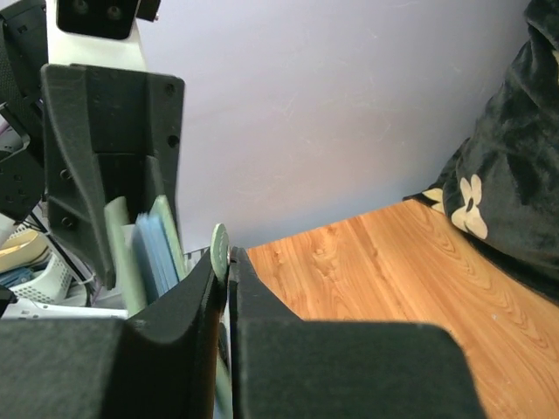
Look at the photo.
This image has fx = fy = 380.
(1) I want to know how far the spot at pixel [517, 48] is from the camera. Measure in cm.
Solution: 68 cm.
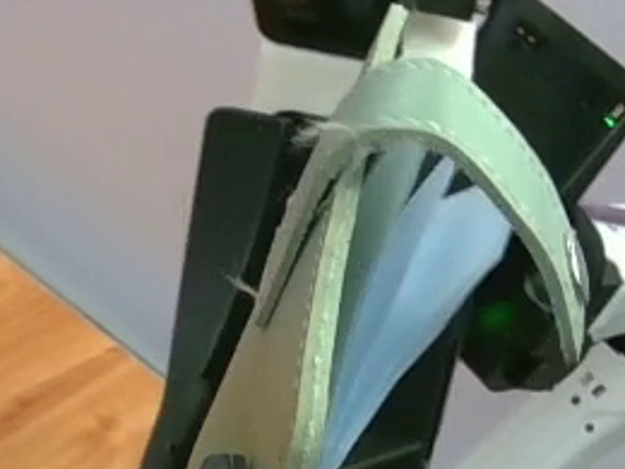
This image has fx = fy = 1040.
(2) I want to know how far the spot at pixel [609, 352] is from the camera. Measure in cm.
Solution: 62 cm.
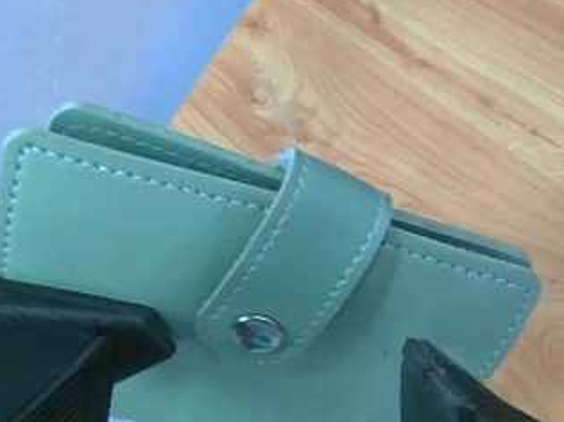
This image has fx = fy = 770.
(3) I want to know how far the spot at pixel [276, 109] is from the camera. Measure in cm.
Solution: 57 cm.
